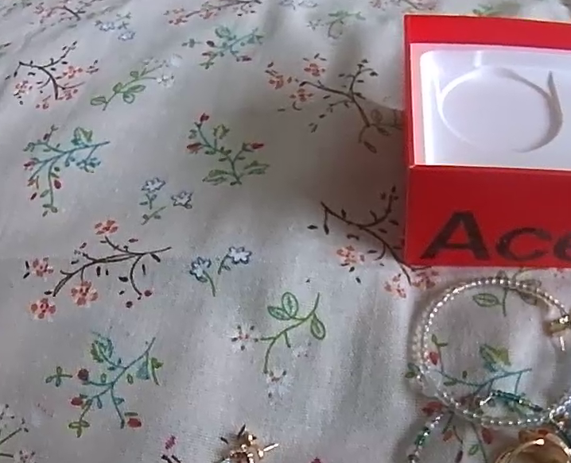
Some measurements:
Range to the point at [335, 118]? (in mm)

271mm

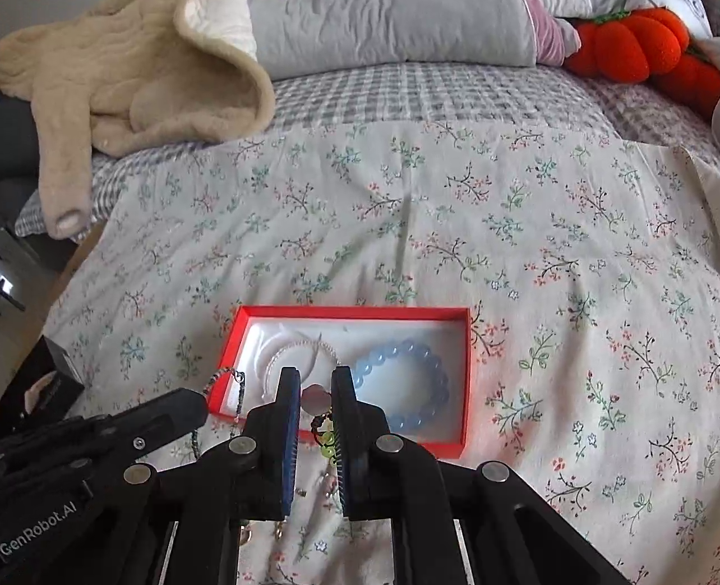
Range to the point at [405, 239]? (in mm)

352mm

